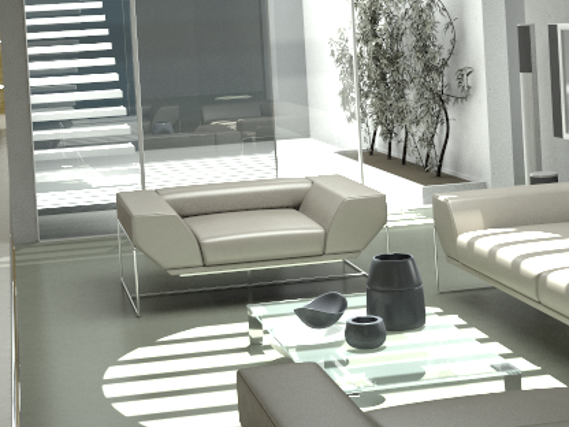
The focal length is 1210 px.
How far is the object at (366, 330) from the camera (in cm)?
517.2
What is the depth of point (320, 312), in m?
5.471
